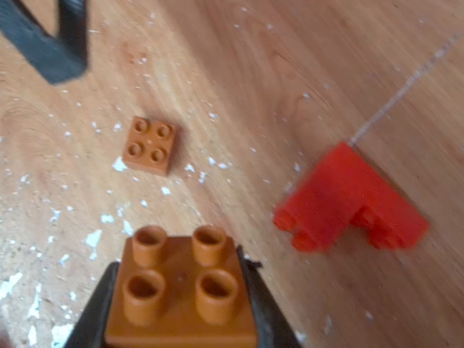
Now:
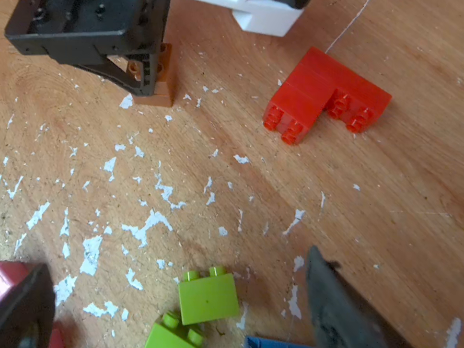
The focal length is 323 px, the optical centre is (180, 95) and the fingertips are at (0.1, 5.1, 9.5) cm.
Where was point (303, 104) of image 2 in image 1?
[323, 216]
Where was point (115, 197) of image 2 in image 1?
[94, 279]
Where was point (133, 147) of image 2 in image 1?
[122, 221]
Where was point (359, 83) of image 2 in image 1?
[392, 198]
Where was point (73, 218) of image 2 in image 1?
[44, 298]
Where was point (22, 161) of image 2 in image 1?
out of view
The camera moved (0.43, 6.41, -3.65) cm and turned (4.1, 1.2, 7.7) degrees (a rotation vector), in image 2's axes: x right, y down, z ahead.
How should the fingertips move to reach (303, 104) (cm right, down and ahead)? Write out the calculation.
Match in image 1: (323, 216)
Lens distortion: small
With the camera's turn undone = (323, 216) rotated by (-4.1, -1.2, -7.7) degrees = (336, 221)
Shift in y = 221 - 104 = 117 px
Pixels from centre = 221 - 95 = 126 px
Depth = (focal length * move down - pixels from centre * move ahead) / shift = (323 * 6.41 - 126 * (-3.65)) / 117 = (2070.43 - (-459.9)) / 117 = 2530.33 / 117 = 21.6 cm
Right of the camera = (x - centre x) * depth / focal length = (303 - 180) * 21.6 / 323 = 8.2 cm
Down from the camera = (y - centre y) * depth / focal length = (104 - 95) * 21.6 / 323 = 0.6 cm
Offset = (right, down, depth) - fingertips = (8.2, 0.6, 21.6) - (0.1, 5.1, 9.5) = (8.1, -4.5, 12.1) cm
Between the fingers? no
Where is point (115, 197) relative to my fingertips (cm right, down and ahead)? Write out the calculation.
Match in image 1: (94, 279)
Lens distortion: small
With the camera's turn undone = (94, 279) rotated by (-4.1, -1.2, -7.7) degrees = (111, 323)
Shift in y = 323 - 197 = 126 px
Pixels from centre = 323 - 95 = 228 px
Depth = (focal length * move down - pixels from centre * move ahead) / shift = (323 * 6.41 - 228 * (-3.65)) / 126 = (2070.43 - (-832.2)) / 126 = 2902.63 / 126 = 23.0 cm
Right of the camera ≈ -4.6 cm
Down from the camera ≈ 6.8 cm
Offset = (right, down, depth) - fingertips = (-4.6, 6.8, 23.0) - (0.1, 5.1, 9.5) = (-4.7, 1.7, 13.5) cm
Between the fingers? no
